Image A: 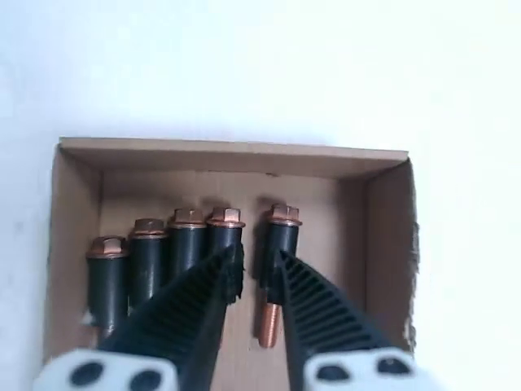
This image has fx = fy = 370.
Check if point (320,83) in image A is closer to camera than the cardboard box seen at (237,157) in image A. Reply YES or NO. NO
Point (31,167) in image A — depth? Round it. Roughly 0.18 metres from the viewpoint.
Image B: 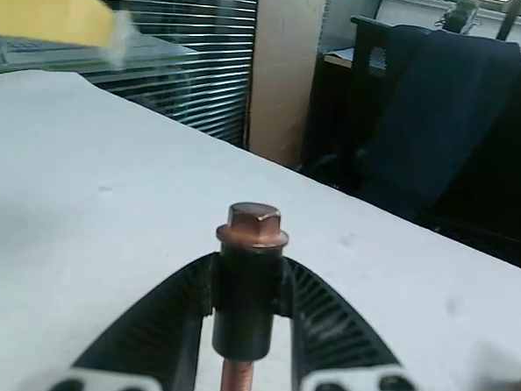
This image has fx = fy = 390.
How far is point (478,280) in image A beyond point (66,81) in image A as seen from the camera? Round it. 0.03 metres more distance.
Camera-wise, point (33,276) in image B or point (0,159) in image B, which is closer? It's point (33,276) in image B.
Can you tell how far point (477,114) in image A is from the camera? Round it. Roughly 0.22 metres.
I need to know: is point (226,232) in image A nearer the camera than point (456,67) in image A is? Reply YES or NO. YES
